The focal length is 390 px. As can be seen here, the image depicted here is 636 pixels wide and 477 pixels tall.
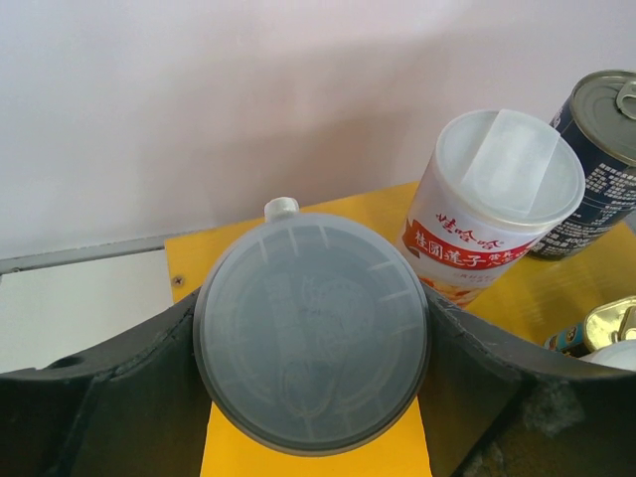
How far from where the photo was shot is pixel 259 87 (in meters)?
0.460

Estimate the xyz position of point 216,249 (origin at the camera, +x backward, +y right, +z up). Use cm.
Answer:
(-27.7, -7.5, -0.8)

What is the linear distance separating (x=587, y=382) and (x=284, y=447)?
7.4cm

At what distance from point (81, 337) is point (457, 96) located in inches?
26.04

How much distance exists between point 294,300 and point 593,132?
19.6cm

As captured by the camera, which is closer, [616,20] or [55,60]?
[55,60]

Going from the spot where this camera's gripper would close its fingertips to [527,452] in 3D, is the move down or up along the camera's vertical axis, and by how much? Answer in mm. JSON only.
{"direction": "down", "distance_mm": 17}

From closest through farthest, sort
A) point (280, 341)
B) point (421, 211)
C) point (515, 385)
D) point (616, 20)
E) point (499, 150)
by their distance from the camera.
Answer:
point (515, 385) < point (280, 341) < point (499, 150) < point (421, 211) < point (616, 20)

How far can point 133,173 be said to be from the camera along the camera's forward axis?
540 mm

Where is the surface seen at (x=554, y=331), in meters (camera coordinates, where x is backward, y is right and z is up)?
(-0.260, 0.158, -0.062)

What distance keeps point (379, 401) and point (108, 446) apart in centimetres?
6.2

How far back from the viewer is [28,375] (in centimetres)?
6.1

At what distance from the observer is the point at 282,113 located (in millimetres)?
503

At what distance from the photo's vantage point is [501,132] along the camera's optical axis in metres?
0.176

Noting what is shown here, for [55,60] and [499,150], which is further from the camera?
[55,60]

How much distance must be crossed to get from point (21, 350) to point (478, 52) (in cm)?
76.6

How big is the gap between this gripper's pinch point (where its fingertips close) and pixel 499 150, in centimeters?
10.2

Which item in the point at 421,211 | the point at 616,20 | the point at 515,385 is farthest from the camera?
the point at 616,20

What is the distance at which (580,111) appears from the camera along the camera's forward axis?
21.2 cm

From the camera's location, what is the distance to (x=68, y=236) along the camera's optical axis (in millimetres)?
633

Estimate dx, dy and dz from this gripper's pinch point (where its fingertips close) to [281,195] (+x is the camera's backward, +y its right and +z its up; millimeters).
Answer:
(-510, -64, 93)

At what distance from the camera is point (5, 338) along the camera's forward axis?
1.907 ft

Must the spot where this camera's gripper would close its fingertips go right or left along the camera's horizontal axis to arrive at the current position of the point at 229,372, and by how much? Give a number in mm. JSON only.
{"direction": "left", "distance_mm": 21}

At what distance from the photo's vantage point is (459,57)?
481 mm

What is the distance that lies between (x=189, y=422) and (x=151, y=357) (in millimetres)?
33

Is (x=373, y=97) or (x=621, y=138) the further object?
(x=373, y=97)

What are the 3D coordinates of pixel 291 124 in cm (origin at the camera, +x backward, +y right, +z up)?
(-52.2, -4.0, 15.5)
